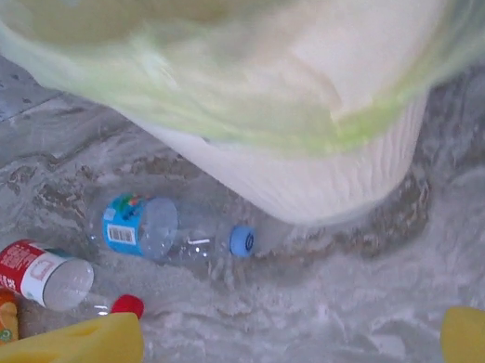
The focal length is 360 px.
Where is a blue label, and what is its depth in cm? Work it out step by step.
Location: (122, 217)
Edge pixels: (120, 253), (128, 194)
Apparent size = √((128 - 120)² + (253 - 194)²) = 60 px
Real size ≈ 6.6 cm
Distance = focal length × real size / apparent size = 360 × 6.6 / 60 = 39.6 cm
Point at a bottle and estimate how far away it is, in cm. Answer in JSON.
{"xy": [41, 273], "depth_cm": 40.1}
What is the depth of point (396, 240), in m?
0.373
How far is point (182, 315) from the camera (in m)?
0.406
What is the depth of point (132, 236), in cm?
38.3
